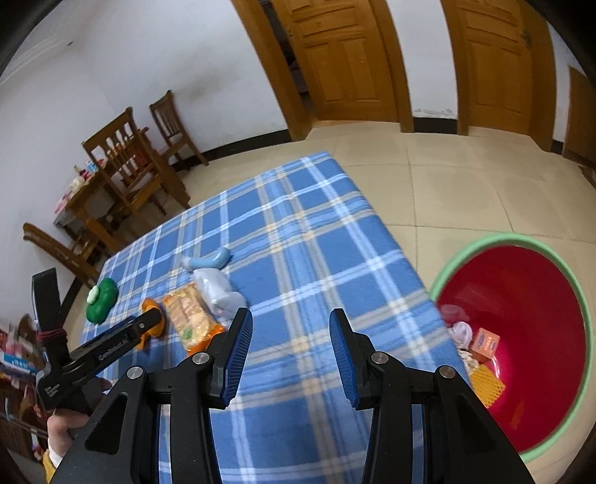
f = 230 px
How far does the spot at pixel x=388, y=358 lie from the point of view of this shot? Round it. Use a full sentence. The camera sees the spot at pixel x=388, y=358 at a depth of 0.08 m.
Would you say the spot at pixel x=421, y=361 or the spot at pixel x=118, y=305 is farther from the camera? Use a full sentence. Of the spot at pixel x=421, y=361 and the spot at pixel x=118, y=305, the more distant from the viewpoint is the spot at pixel x=118, y=305.
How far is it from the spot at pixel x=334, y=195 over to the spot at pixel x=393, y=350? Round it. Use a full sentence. The direct distance between the spot at pixel x=334, y=195 and the spot at pixel x=393, y=350 works out to 0.20 m.
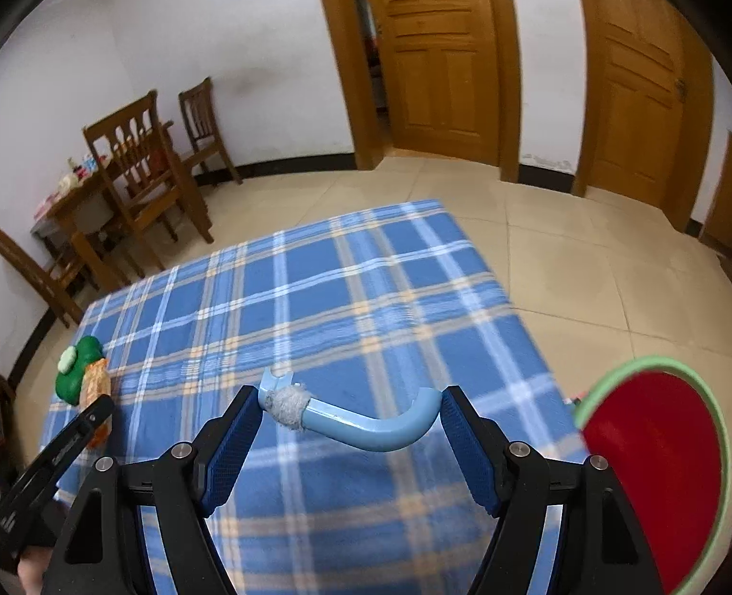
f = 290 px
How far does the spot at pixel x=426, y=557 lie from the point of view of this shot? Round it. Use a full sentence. The camera sees the spot at pixel x=426, y=557 at a depth of 0.11 m.
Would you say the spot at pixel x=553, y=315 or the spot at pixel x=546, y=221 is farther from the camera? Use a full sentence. Of the spot at pixel x=553, y=315 and the spot at pixel x=546, y=221, the more distant from the viewpoint is the spot at pixel x=546, y=221.
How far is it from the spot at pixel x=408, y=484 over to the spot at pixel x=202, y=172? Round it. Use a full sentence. The direct distance between the spot at pixel x=408, y=484 and the spot at pixel x=202, y=172 works out to 2.73 m.
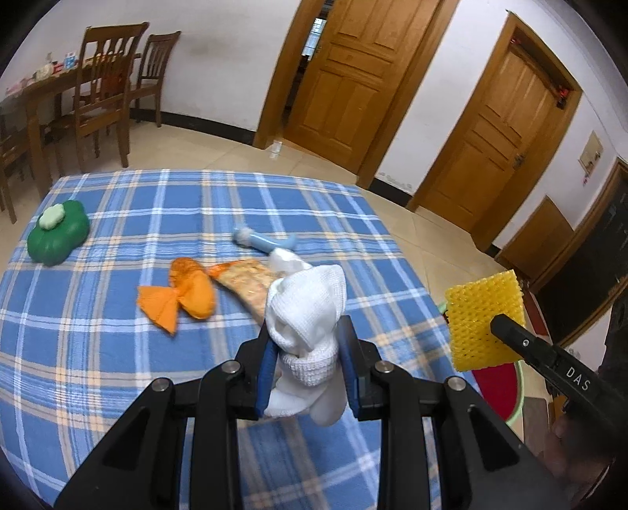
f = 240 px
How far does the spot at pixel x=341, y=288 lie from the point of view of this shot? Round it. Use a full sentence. The camera sees the spot at pixel x=341, y=288 at a depth of 0.11 m.
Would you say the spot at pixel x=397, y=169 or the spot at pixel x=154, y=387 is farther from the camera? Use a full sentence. Of the spot at pixel x=397, y=169 and the spot at pixel x=154, y=387, the more distant from the viewpoint is the spot at pixel x=397, y=169.
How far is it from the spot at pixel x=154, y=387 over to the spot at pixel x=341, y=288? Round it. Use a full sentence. The direct distance between the spot at pixel x=154, y=387 and the spot at pixel x=341, y=288 works out to 0.09 m.
